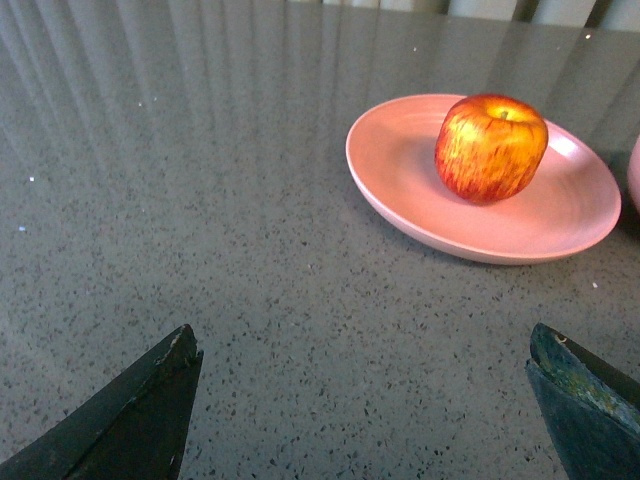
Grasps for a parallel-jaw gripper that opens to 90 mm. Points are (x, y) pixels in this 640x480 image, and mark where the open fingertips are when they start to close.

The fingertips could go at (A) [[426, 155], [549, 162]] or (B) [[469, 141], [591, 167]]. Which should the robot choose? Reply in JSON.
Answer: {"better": "A", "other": "finger_hits_object"}

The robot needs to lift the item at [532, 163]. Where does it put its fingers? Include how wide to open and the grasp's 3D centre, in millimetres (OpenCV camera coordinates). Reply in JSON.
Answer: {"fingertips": [[424, 134], [553, 172]], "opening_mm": 90, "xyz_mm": [116, -65, 277]}

